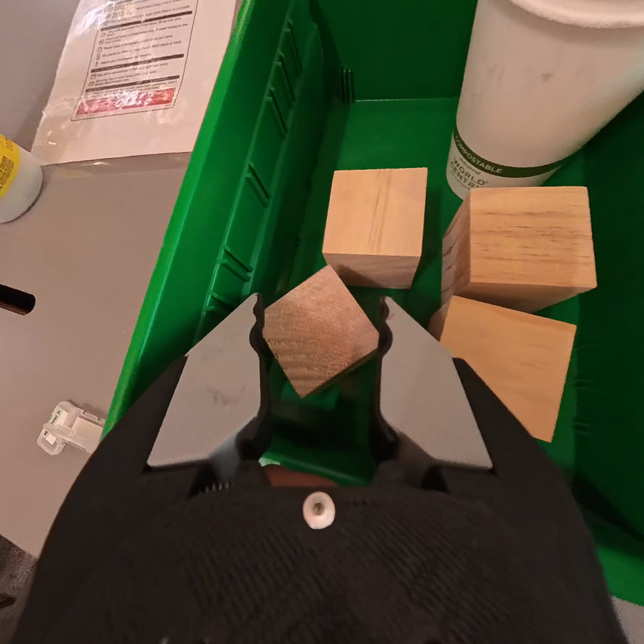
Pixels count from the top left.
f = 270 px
**What's the as-the-crow-flies distance from the cup at (533,90) to the green bin at (265,146)?
A: 26.0 cm B: 12.2 cm C: 55.3 cm D: 117.7 cm**
B

**Give me the direct distance from the spot at (129,393) to the spot at (635,2).
A: 10.2 cm B: 19.4 cm C: 70.4 cm D: 36.9 cm**
B

**Which has the larger depth value, the green bin at (265,146) or the cup at (533,90)?
A: the green bin B: the cup**
A

**For my depth test, please say which of the spot at (222,372) and the spot at (124,45) is the farther object.
A: the spot at (124,45) B: the spot at (222,372)**
A

**Farther one, the spot at (32,552) or the spot at (129,393)?
A: the spot at (32,552) B: the spot at (129,393)**
A

**Find the depth of the spot at (499,329).
A: 19.2 cm B: 30.8 cm C: 11.9 cm D: 49.5 cm**
C

